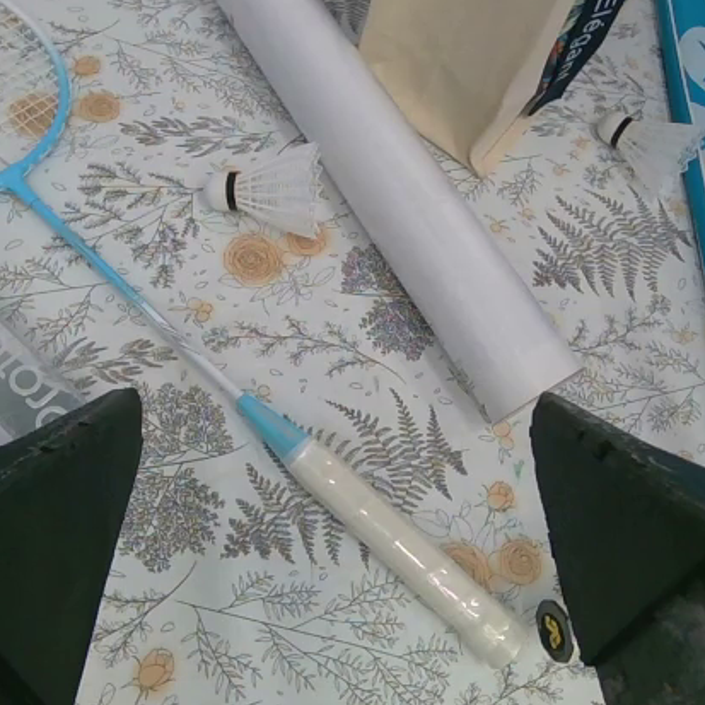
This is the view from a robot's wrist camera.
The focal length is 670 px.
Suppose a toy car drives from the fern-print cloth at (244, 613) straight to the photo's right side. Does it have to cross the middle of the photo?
Yes

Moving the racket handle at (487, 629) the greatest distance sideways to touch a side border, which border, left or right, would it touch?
Left

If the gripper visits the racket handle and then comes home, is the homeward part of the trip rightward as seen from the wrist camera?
No

